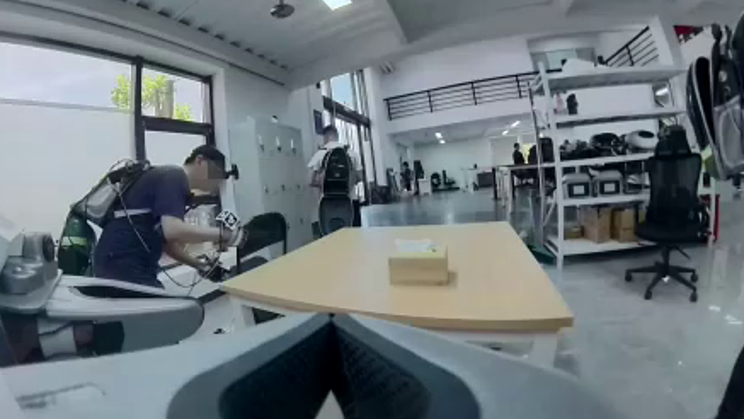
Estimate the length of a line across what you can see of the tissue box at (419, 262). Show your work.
True size ≈ 15.5 cm
Endpoints: (389, 262), (446, 262)
Apparent size = 446 - 389 = 57 px
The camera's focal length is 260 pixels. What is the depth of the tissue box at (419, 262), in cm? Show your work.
Distance = focal length × true size / apparent size = 260 × 15.5 / 57 = 70.7 cm
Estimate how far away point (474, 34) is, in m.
2.50
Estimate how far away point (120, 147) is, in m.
1.92
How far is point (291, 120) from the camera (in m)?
3.71
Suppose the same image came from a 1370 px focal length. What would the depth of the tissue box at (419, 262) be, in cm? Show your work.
Distance = focal length × true size / apparent size = 1370 × 15.5 / 57 = 372.5 cm
